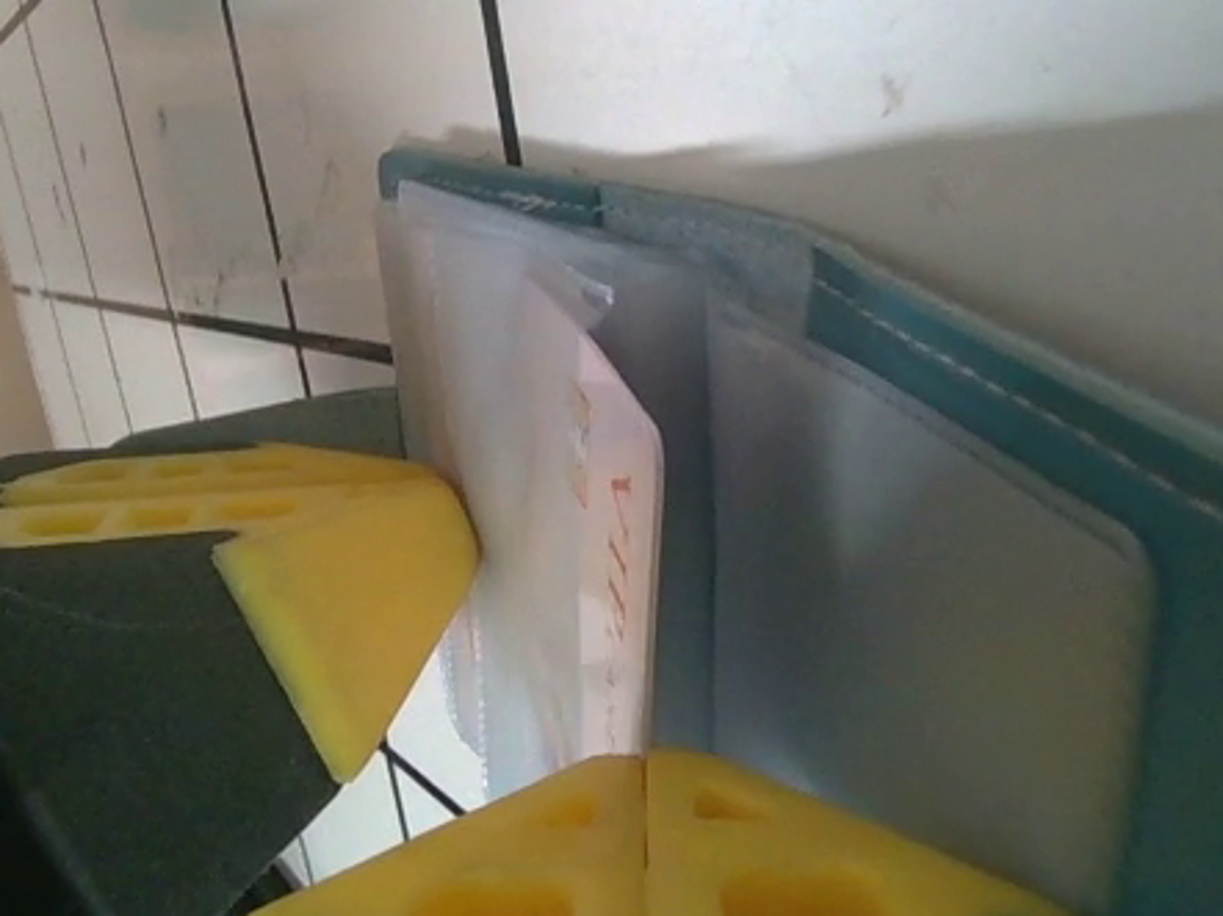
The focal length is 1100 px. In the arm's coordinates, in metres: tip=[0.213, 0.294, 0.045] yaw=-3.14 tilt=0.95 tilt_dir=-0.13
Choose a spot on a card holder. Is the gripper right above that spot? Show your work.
Card holder: at (1091, 640)
Spot straight below the gripper: (866, 696)
Offset right in the image ≈ 0.023 m
Offset up in the image ≈ 0.018 m
Image right, in the arm's axes = (cos(yaw), sin(yaw)) = (cos(-3.14), sin(-3.14)) = (-1.000, -0.002)
Image up, in the arm's axes = (-sin(yaw), cos(yaw)) = (0.002, -1.000)
Move = offset right · image right + offset up · image up = 0.023 · (-1.000, -0.002) + 0.018 · (0.002, -1.000) = (-0.023, -0.018) m
Target = tip + move = (0.213, 0.294) + (-0.023, -0.018) = (0.190, 0.276) m
Distance to move = √((-0.023)² + (-0.018)²) = 0.029 m
Lined up (within 0.02 m)? 0.029 ≥ 0.02, so no
